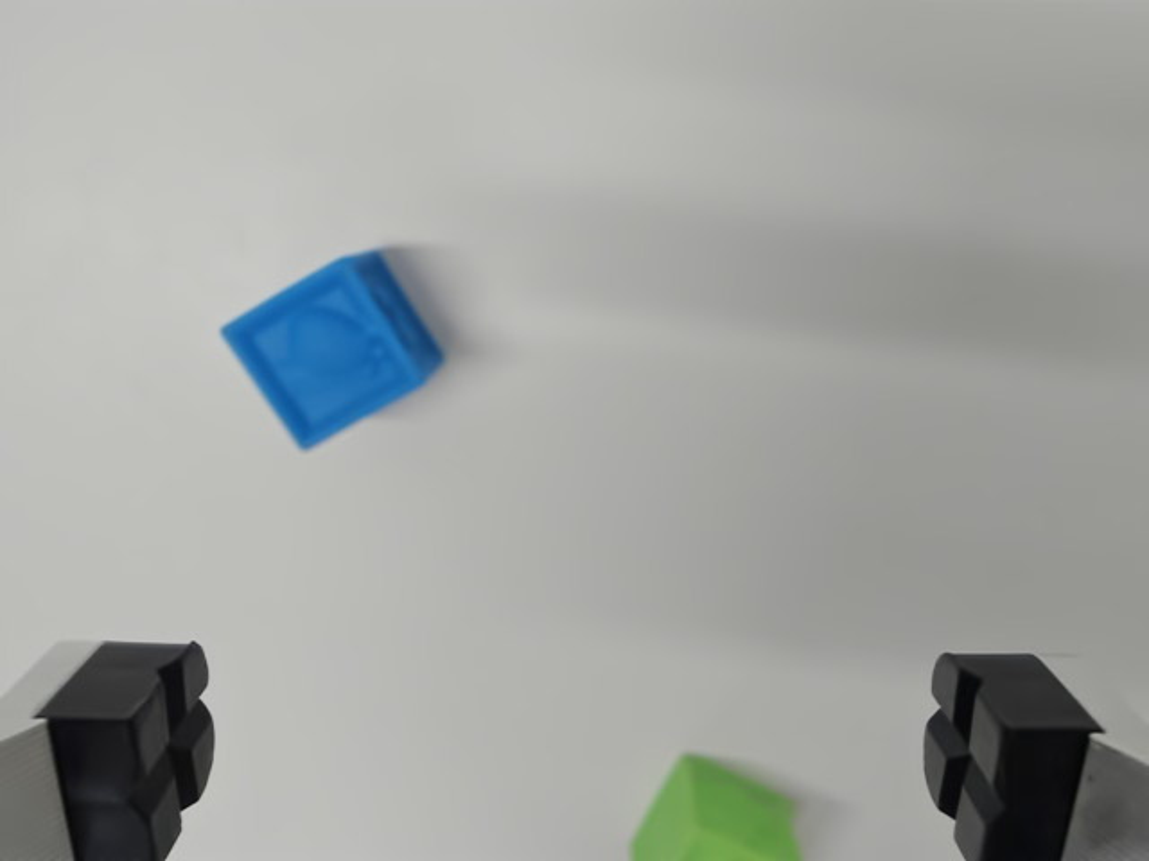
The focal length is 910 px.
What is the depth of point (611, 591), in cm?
41.2
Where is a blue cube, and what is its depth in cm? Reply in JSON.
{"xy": [336, 347], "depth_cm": 33.9}
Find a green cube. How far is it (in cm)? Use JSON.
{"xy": [717, 817], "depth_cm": 39.0}
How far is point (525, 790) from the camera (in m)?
0.435
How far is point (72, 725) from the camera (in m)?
0.089
